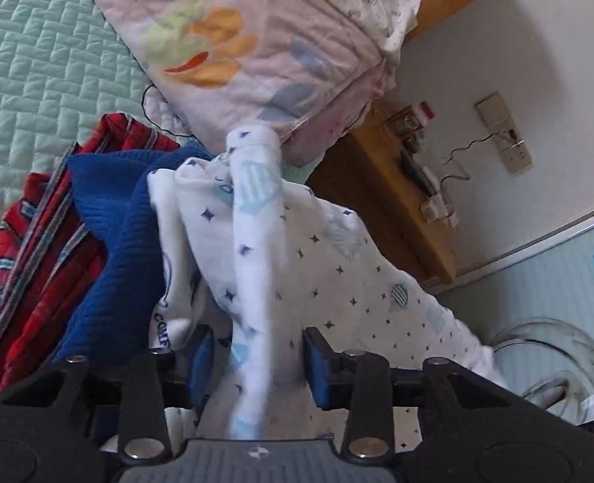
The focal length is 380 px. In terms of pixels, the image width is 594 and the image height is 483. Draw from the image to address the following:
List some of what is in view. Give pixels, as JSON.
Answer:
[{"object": "blue sweater", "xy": [110, 251]}]

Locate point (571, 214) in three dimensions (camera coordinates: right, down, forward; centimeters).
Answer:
(113.2, -11.1, 126.6)

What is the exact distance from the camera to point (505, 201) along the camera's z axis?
4.411 feet

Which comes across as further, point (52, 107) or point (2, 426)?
point (52, 107)

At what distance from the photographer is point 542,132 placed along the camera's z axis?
1.128 metres

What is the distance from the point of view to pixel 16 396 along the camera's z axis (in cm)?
6.6

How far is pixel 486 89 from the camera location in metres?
1.109

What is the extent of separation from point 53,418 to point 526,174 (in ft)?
5.032

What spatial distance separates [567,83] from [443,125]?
1.666ft

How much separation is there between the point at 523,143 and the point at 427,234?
23.55 inches

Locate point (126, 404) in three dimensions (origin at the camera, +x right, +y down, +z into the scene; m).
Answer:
(-0.037, 0.036, 0.072)

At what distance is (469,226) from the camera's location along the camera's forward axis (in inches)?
57.60

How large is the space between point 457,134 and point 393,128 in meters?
0.371

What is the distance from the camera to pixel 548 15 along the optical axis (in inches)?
34.00

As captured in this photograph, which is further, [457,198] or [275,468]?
[457,198]

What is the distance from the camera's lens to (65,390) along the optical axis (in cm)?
7.1

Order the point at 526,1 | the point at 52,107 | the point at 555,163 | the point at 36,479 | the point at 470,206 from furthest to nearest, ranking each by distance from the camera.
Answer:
the point at 470,206, the point at 555,163, the point at 526,1, the point at 52,107, the point at 36,479

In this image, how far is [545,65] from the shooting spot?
38.40 inches
